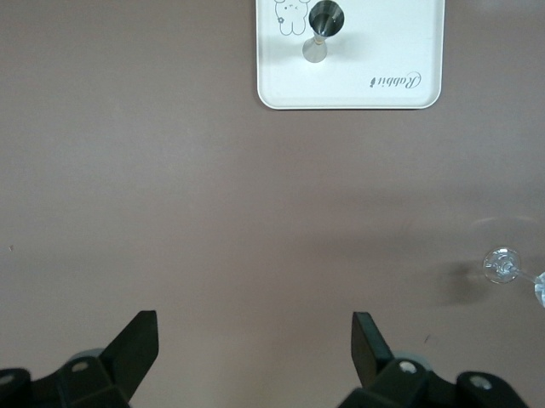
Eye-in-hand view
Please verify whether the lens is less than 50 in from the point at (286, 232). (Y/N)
Y
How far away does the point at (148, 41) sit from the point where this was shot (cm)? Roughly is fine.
Maybe 54 cm.
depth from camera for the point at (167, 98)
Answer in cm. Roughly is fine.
Looks like 55 cm.
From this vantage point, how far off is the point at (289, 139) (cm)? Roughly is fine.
About 57 cm.
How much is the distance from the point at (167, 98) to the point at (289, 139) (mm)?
216 mm
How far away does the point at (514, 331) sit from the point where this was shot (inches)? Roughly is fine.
The depth is 24 in.
